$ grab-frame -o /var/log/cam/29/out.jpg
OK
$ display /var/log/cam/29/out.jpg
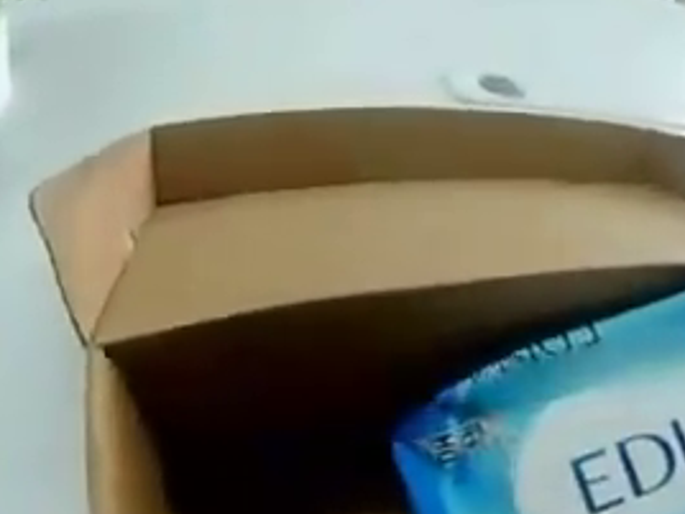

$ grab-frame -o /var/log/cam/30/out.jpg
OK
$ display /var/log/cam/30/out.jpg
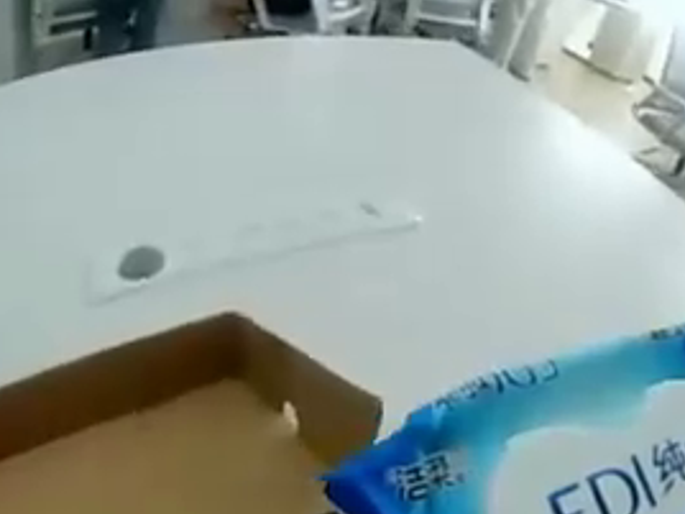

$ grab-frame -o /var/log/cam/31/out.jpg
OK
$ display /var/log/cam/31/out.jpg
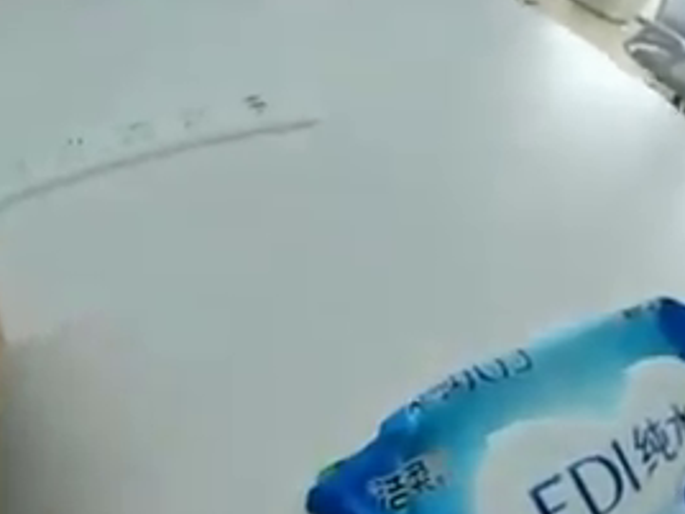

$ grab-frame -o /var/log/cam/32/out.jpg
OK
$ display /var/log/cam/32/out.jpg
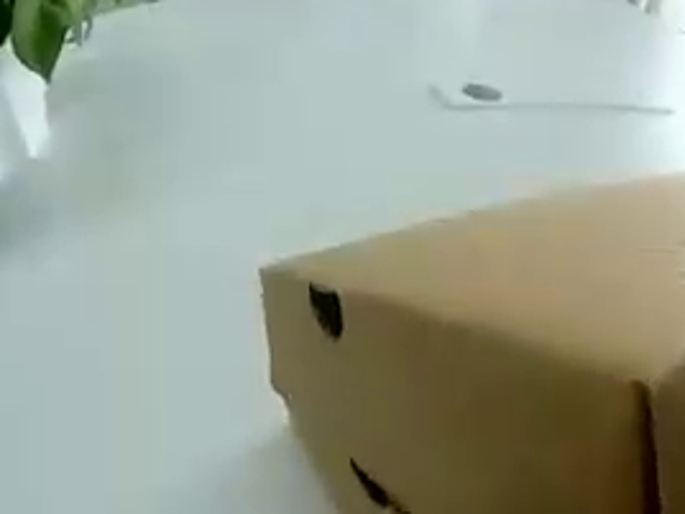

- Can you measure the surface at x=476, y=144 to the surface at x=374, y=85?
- That's roughly 5.5 inches.
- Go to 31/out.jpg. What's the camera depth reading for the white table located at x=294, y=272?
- 10.0 inches, roughly.
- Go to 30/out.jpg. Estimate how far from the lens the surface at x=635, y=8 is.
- 145.3 inches or so.
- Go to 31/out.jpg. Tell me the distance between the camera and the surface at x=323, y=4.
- That's 21.4 inches.
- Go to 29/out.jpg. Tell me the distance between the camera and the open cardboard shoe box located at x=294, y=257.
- The camera is 6.4 inches from the open cardboard shoe box located at x=294, y=257.
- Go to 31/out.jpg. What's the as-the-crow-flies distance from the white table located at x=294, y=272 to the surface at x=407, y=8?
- 17.3 inches or so.
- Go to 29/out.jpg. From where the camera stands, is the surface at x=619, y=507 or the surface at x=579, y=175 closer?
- The surface at x=619, y=507 is nearer the lens.
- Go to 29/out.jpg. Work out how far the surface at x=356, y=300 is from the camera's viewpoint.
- The camera is 5.2 inches from the surface at x=356, y=300.
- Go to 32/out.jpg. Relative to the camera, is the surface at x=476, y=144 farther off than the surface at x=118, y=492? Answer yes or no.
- Yes.
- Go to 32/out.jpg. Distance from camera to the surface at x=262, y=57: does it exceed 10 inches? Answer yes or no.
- Yes.
